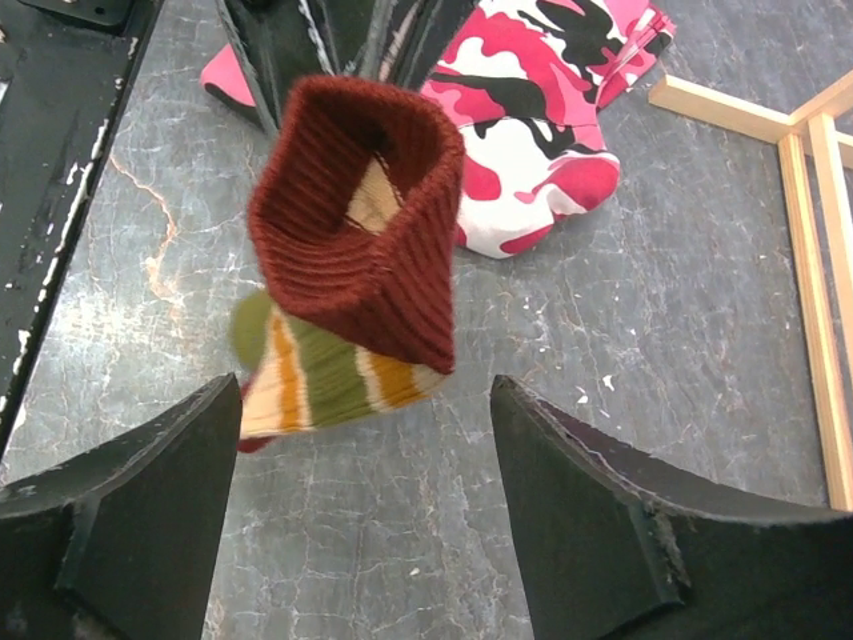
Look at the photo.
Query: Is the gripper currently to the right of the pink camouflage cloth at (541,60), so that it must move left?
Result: No
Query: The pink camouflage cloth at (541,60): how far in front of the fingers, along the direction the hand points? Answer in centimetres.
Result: 32.9
